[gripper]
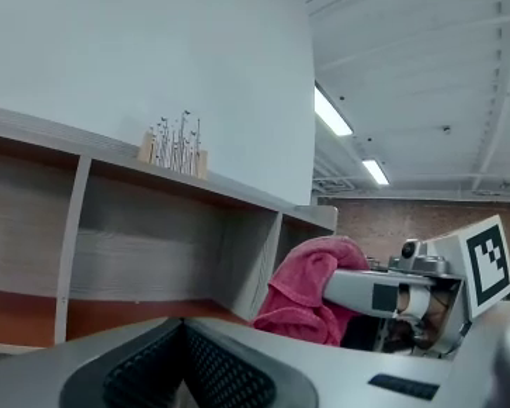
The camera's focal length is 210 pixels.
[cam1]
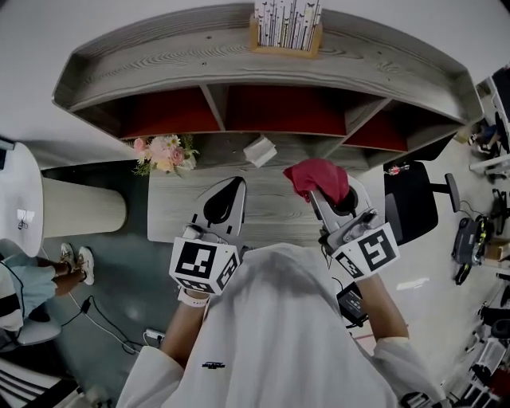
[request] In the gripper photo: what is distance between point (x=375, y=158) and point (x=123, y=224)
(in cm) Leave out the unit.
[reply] 483
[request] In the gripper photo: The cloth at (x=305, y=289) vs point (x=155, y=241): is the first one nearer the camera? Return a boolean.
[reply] true
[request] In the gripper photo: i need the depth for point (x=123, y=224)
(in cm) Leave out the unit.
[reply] 30
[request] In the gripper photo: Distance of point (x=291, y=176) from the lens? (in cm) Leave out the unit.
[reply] 66
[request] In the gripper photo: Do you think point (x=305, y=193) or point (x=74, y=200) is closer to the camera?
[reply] point (x=74, y=200)
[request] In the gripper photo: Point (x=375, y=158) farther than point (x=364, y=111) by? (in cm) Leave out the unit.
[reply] 144
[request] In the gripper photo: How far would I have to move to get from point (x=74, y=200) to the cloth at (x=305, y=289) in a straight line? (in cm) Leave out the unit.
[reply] 22
